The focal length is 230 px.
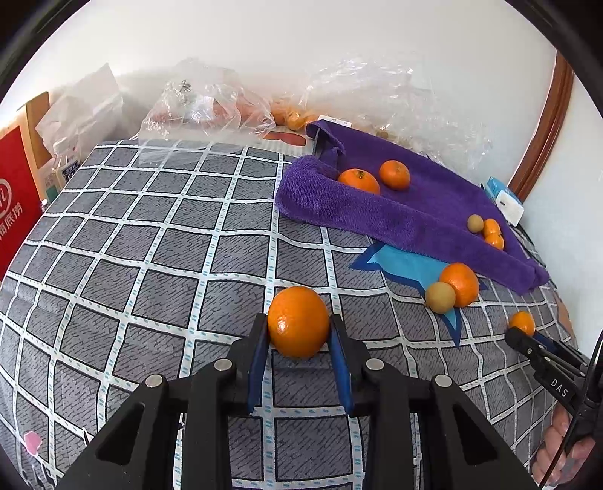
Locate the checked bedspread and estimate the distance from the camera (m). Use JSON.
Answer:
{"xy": [158, 241], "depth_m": 0.143}

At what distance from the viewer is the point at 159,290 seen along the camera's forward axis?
0.120 metres

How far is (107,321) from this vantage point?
0.096 metres

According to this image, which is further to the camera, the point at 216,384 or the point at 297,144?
the point at 297,144

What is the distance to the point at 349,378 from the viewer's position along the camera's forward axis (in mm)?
71

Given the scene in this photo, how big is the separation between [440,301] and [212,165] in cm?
24.2

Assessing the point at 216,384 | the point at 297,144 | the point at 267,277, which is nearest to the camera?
the point at 216,384

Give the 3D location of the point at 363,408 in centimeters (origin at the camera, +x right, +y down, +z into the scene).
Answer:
(2.2, 4.8, 6.3)

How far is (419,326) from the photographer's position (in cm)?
14.3

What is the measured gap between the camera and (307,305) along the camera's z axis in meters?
0.105

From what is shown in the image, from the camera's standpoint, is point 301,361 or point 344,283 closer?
point 301,361

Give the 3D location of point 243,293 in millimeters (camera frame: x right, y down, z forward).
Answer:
(-32, 19, 132)

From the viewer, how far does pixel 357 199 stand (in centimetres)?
17.4

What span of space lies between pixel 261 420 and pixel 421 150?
0.448 meters

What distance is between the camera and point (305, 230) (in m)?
0.183

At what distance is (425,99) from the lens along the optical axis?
13.47 inches

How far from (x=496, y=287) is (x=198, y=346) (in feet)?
0.989

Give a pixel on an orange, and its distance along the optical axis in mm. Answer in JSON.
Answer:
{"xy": [299, 321], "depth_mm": 100}

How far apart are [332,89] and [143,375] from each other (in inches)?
18.32
